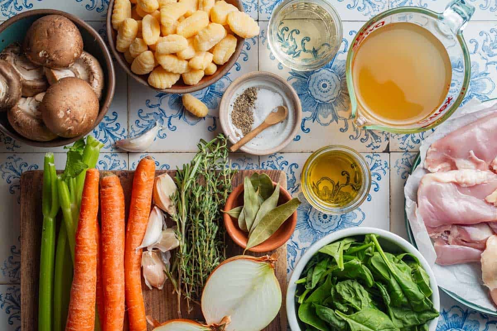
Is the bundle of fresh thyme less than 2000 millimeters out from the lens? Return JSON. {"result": true}
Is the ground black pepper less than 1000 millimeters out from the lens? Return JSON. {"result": true}
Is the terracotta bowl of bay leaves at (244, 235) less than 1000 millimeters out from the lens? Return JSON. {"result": true}
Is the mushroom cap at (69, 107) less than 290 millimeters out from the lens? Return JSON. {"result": false}
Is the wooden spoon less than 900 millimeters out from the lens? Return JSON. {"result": true}
